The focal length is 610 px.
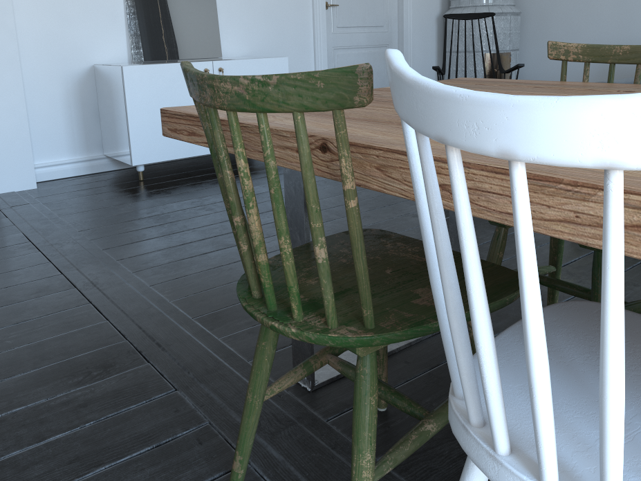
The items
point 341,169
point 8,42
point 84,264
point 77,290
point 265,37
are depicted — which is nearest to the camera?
point 341,169

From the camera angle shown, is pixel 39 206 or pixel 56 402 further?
pixel 39 206

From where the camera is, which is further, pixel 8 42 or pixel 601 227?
pixel 8 42

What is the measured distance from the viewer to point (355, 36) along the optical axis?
5310mm

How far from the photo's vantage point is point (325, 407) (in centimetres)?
150

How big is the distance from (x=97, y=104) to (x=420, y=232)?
8.34ft

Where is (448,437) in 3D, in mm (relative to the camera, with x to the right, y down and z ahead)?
(278, 424, 1380)

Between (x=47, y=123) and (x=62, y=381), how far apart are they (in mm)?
2748

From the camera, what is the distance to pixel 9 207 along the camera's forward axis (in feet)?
11.0

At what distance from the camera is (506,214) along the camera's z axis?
2.12 ft

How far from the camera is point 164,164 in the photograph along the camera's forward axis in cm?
438

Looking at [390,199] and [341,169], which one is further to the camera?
[390,199]

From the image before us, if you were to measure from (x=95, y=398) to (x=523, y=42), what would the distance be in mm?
5428

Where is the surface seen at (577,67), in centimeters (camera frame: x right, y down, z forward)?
(235, -157, 541)

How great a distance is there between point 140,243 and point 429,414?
192cm

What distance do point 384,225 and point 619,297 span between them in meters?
2.38

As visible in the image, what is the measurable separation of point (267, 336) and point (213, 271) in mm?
1257

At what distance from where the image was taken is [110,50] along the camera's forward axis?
4.02m

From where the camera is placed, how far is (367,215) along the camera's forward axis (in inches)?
117

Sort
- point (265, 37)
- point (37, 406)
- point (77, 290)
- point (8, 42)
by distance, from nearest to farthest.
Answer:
point (37, 406), point (77, 290), point (8, 42), point (265, 37)

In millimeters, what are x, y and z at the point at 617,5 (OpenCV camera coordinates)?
(2527, -1987, 4988)

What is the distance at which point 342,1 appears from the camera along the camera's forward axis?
514cm

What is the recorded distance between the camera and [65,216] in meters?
3.15
